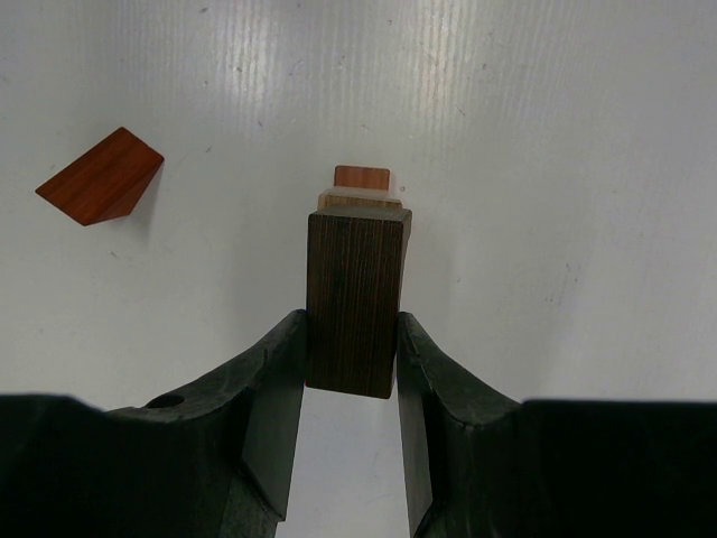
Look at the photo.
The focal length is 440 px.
What translation vector, in inches, points from the camera to the dark brown cuboid? Axes: x right, y down, z forward. Answer: (-0.2, 0.4, 5.6)
Using the camera axes x right, y down, z forward, what are the x, y, z coordinates of the loose reddish wedge in inches? Answer: (-5.5, -1.9, 9.0)
